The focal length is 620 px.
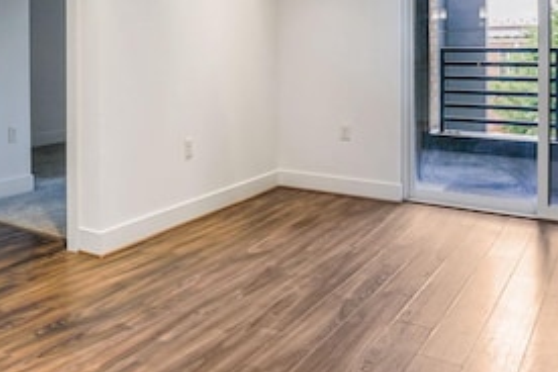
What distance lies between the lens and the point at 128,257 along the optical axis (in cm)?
333

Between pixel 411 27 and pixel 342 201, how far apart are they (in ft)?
4.45

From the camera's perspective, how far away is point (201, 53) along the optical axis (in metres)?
4.10

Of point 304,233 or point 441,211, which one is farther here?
point 441,211

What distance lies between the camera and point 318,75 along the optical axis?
504 cm

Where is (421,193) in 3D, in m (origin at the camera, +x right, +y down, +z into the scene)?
(0.99, 0.03, 4.95)

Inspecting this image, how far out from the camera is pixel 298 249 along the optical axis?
3.66 meters

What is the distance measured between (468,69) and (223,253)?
229cm

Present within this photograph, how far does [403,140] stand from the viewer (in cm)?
484

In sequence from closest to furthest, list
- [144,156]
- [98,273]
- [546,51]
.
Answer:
[98,273] → [144,156] → [546,51]

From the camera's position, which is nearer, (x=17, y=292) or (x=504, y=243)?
(x=17, y=292)

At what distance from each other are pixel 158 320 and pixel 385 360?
86 cm

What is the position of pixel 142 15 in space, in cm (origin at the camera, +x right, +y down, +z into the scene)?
(-79, -100, 350)

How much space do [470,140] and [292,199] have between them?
50.9 inches

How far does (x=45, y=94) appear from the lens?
7210 mm

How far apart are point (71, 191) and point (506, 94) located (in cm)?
295

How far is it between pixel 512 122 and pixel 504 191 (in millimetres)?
481

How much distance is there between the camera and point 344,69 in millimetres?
4931

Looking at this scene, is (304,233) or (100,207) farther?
(304,233)

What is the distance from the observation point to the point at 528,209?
15.2 feet

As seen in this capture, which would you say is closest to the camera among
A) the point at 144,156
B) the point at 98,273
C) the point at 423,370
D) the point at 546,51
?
the point at 423,370

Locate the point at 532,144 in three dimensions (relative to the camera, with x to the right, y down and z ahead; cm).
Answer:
(160, -30, 457)

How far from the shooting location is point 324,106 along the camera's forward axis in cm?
505
